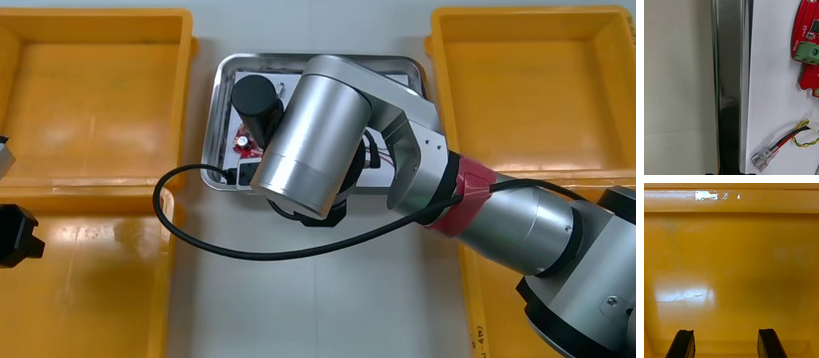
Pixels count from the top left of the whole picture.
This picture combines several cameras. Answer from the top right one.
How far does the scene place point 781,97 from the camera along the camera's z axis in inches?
5.39

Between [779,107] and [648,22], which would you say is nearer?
[648,22]

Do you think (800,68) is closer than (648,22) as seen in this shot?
No

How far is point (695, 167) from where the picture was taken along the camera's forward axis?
0.15 metres

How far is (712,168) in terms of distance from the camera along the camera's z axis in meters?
0.15

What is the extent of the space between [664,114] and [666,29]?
65mm

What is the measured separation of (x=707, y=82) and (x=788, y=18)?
7.6 cm

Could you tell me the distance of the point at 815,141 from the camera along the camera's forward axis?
15.4 cm

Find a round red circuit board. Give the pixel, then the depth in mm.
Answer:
[816,31], 123 mm

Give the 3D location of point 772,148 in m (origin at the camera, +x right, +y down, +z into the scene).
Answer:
(0.040, 0.059, 0.151)

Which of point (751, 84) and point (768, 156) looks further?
point (768, 156)

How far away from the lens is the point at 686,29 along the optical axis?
114 mm

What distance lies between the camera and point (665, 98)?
12.7cm

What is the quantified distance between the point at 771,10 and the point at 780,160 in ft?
0.45

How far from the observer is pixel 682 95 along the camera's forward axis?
127 millimetres

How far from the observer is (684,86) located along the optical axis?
0.411 feet

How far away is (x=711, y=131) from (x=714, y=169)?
0.143 ft

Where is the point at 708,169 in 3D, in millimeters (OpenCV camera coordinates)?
(-23, 81, 152)
